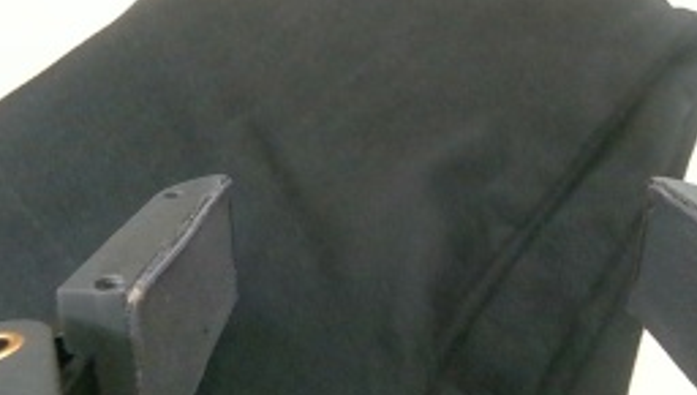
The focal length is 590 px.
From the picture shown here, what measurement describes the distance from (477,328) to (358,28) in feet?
0.325

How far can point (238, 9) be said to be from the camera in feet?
0.597

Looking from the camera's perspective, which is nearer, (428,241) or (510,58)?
(428,241)

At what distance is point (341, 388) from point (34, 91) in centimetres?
13.3

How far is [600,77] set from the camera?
15.7 centimetres

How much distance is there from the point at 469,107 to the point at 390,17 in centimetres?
3.9

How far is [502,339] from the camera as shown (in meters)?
0.113

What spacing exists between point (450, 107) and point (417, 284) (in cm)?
6.0

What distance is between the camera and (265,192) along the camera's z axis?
151 millimetres

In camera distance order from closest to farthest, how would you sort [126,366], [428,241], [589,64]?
[126,366] → [428,241] → [589,64]

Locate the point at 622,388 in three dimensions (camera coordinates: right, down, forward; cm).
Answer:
(5.0, 3.4, 10.6)

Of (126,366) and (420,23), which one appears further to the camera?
(420,23)

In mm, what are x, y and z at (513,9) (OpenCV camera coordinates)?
(49, -56, 170)

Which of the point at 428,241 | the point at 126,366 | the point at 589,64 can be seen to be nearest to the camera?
the point at 126,366

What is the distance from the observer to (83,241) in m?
0.153

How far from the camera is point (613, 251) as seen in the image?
124 mm

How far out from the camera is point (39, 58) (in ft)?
0.696

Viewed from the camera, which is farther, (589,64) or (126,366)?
(589,64)

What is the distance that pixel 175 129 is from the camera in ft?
0.550

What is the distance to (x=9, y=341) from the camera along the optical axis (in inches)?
2.58

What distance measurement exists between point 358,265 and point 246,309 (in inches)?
0.99

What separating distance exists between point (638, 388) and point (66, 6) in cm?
22.6

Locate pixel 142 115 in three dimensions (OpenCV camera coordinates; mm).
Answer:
(-58, -23, 170)
